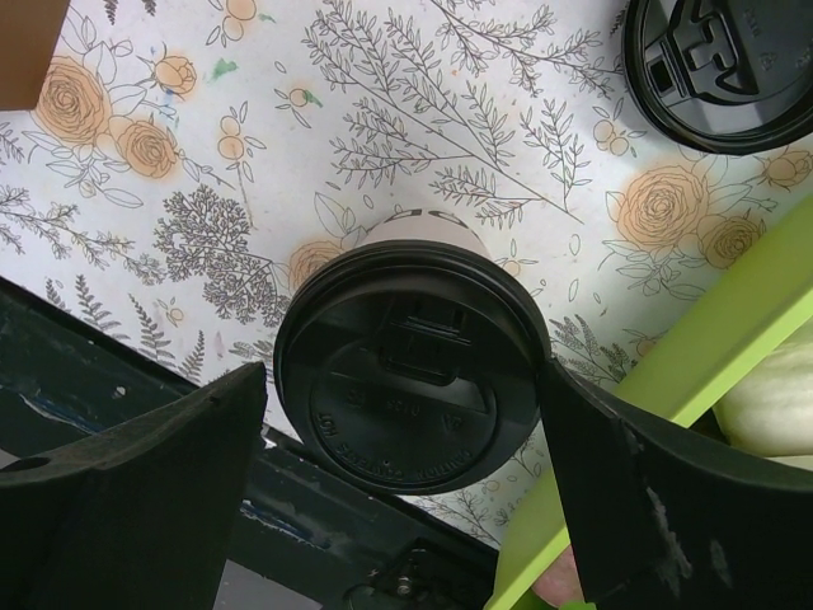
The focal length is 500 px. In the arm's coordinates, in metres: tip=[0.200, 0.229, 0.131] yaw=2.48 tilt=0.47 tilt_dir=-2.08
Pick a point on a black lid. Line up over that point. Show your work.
Black lid: at (413, 348)
Where the gripper would land: (402, 374)
Error right in the picture ≈ 0.004 m
Error up in the picture ≈ 0.009 m
Picture right, in the arm's axes = (cos(yaw), sin(yaw)) = (cos(2.48), sin(2.48)) = (-0.789, 0.614)
Picture up, in the arm's axes = (-sin(yaw), cos(yaw)) = (-0.614, -0.789)
Move = error right × picture right + error up × picture up = 0.004 × (-0.789, 0.614) + 0.009 × (-0.614, -0.789) = (-0.009, -0.005) m
Target = tip + move = (0.200, 0.229) + (-0.009, -0.005) = (0.191, 0.224) m
Length of the move = √((-0.009)² + (-0.005)²) = 0.010 m
Lined up before the move (within 0.02 m)? 0.010 < 0.02, so yes
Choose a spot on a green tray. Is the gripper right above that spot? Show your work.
Green tray: at (760, 301)
Where the gripper would land: (402, 374)
Error right in the picture ≈ 0.137 m
Error up in the picture ≈ 0.001 m
Picture right, in the arm's axes = (cos(yaw), sin(yaw)) = (cos(2.48), sin(2.48)) = (-0.789, 0.614)
Picture up, in the arm's axes = (-sin(yaw), cos(yaw)) = (-0.614, -0.789)
Move = error right × picture right + error up × picture up = 0.137 × (-0.789, 0.614) + 0.001 × (-0.614, -0.789) = (-0.109, 0.083) m
Target = tip + move = (0.200, 0.229) + (-0.109, 0.083) = (0.091, 0.312) m
Length of the move = √((-0.109)² + 0.083²) = 0.137 m
Lined up (within 0.02 m)? 0.137 ≥ 0.02, so no
